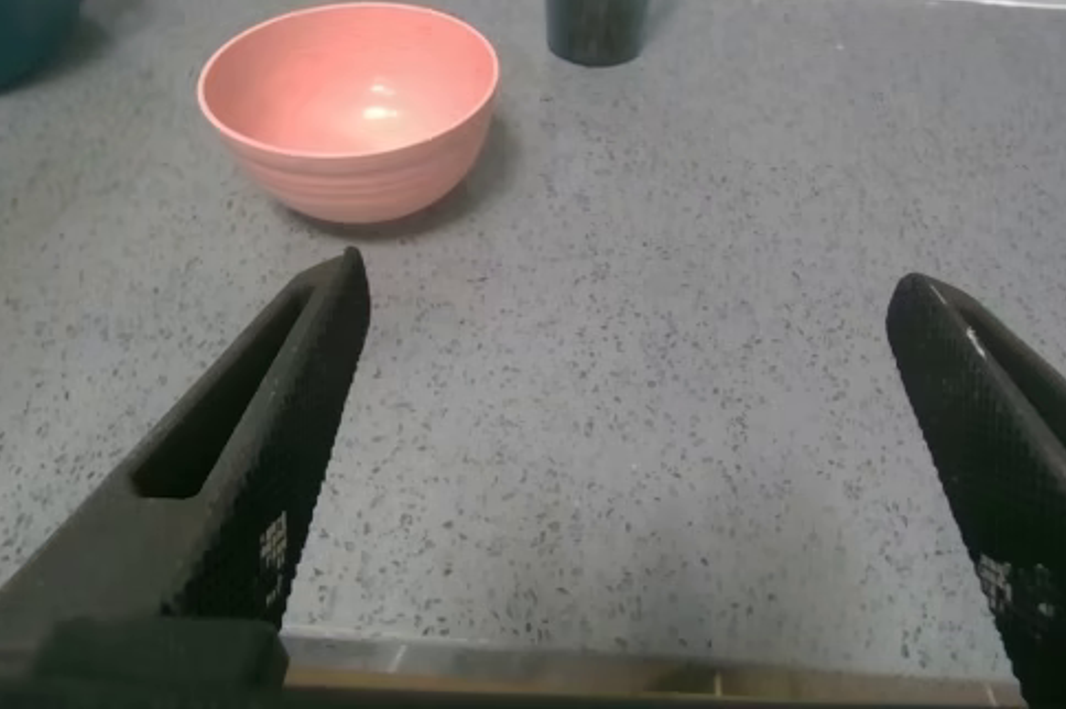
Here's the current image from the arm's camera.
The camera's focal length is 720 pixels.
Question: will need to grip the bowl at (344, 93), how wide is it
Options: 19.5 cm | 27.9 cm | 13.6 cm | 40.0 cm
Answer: 13.6 cm

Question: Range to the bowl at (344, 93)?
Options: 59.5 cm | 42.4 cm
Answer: 42.4 cm

